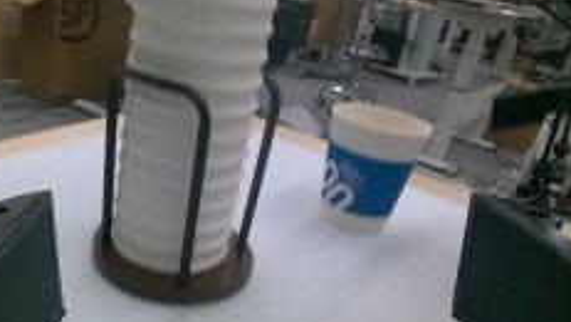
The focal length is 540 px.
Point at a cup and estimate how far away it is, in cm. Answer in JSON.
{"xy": [379, 137], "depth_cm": 40.2}
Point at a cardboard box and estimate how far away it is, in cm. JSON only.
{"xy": [77, 13], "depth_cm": 244.7}
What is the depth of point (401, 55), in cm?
420.1
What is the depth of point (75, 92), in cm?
261.8
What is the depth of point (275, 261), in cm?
38.6
